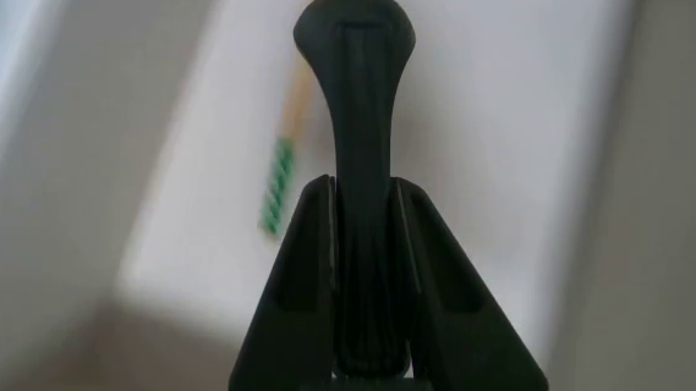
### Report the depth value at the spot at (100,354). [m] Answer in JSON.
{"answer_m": 0.289}

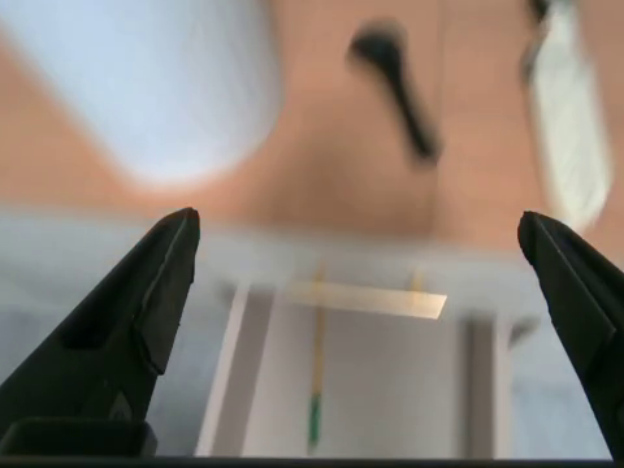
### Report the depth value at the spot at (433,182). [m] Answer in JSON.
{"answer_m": 0.324}

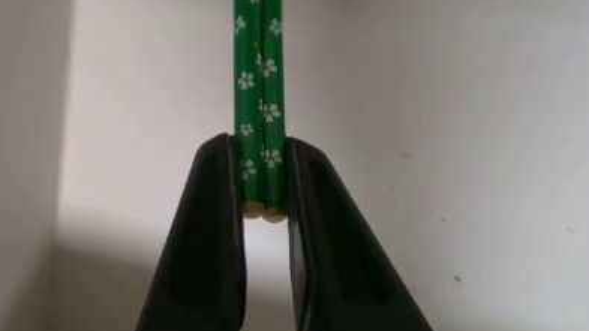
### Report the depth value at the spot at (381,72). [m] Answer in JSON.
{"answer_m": 0.225}

